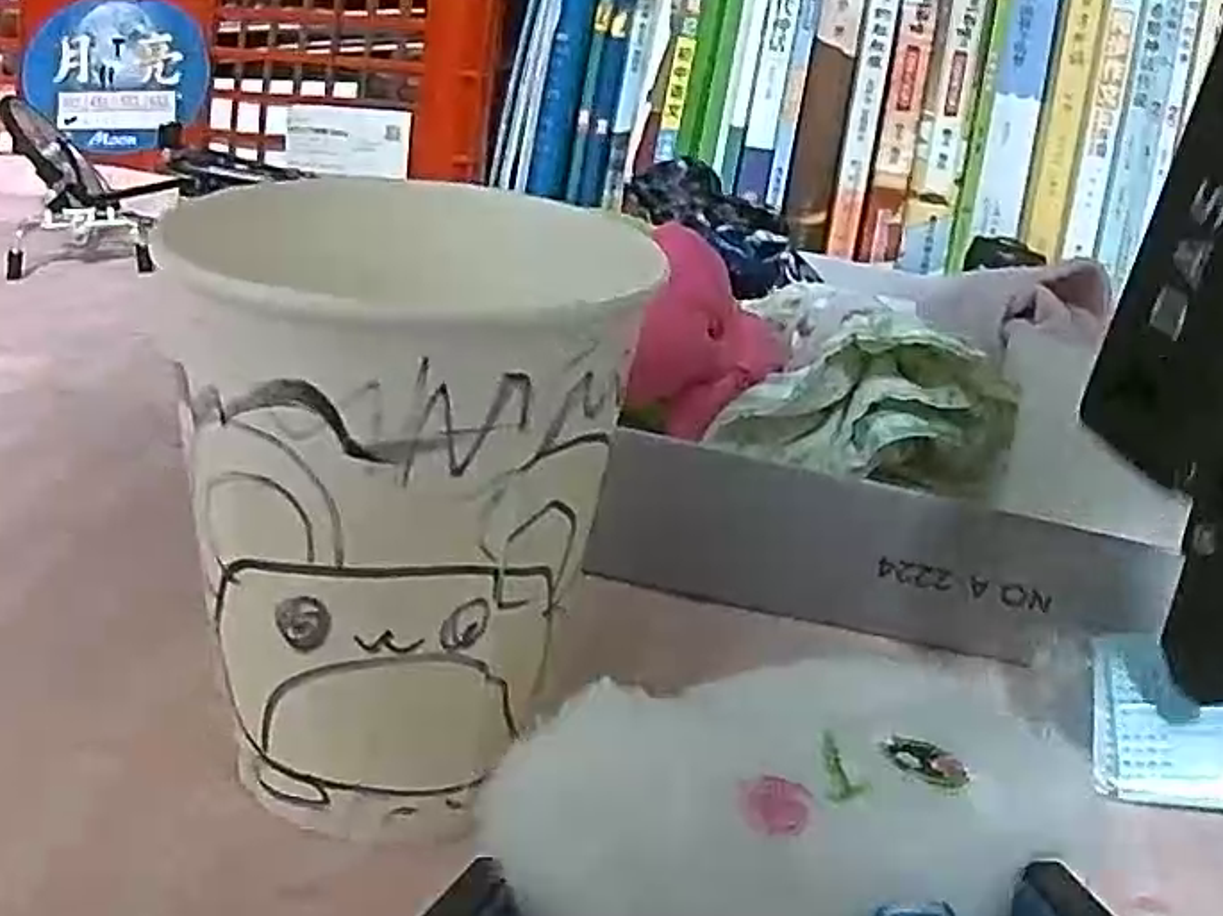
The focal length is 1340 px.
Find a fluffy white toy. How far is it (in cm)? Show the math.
Position in the image: (770, 872)
Edges: (506, 873), (1018, 873)
Span in pixels = 1018 − 506 = 512 px
Real span ≈ 5.5 cm
Distance from the camera = focal length × real span ÷ span in pixels = 1340 × 5.5 ÷ 512 = 14.4 cm
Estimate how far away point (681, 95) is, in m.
0.575
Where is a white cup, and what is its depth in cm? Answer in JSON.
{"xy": [404, 363], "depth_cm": 15.7}
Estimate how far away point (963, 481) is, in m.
0.331
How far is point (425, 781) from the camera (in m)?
0.195
